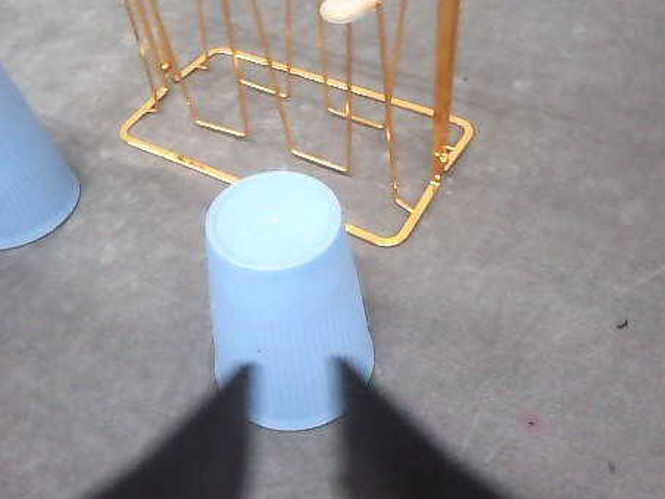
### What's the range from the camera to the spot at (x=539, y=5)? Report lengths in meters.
Its depth is about 0.55 m.

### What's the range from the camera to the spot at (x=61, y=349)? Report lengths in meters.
Its depth is about 0.36 m.

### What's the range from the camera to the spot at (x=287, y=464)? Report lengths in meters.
Its depth is about 0.31 m.

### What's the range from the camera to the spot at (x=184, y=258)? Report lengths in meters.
Its depth is about 0.39 m.

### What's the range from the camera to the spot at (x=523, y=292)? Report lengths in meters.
Its depth is about 0.37 m.

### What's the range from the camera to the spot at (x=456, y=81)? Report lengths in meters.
Its depth is about 0.49 m.

